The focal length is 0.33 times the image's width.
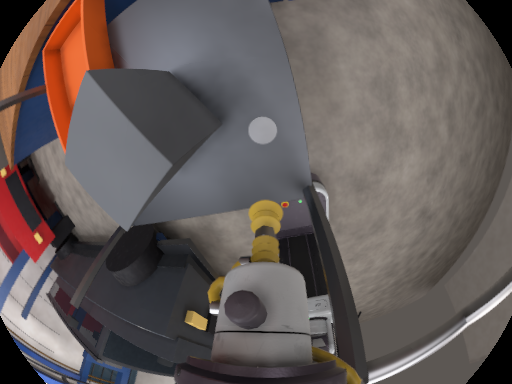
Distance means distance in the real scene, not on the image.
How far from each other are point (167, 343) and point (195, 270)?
67.5 centimetres

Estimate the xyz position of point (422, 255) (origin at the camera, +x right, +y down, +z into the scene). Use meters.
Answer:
(2.933, 1.119, 1.842)

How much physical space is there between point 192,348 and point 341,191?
5.643 ft

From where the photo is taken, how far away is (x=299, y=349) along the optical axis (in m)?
0.04

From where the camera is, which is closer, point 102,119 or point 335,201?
point 102,119

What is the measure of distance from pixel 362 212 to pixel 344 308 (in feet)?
4.94

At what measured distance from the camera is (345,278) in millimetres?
199

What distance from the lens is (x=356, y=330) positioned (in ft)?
0.43

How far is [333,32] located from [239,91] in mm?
1005

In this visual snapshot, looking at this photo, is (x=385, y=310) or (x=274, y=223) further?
(x=385, y=310)

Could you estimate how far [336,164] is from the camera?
3.784 ft

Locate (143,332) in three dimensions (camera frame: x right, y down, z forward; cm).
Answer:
(-87.3, 109.0, 80.0)

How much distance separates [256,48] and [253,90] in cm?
9.1

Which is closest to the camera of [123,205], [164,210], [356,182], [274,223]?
[274,223]

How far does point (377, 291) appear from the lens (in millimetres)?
2462

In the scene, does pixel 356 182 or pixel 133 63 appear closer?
pixel 133 63

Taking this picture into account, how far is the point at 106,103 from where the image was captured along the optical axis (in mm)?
118

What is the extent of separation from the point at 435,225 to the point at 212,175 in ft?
9.65

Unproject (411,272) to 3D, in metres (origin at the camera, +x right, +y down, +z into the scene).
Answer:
(3.122, 1.616, 2.149)

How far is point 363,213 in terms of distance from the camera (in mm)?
1385

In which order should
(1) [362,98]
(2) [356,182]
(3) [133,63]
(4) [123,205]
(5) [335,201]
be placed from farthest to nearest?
(5) [335,201], (2) [356,182], (1) [362,98], (3) [133,63], (4) [123,205]

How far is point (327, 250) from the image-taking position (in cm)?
24.7

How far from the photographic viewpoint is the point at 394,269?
6.565 ft
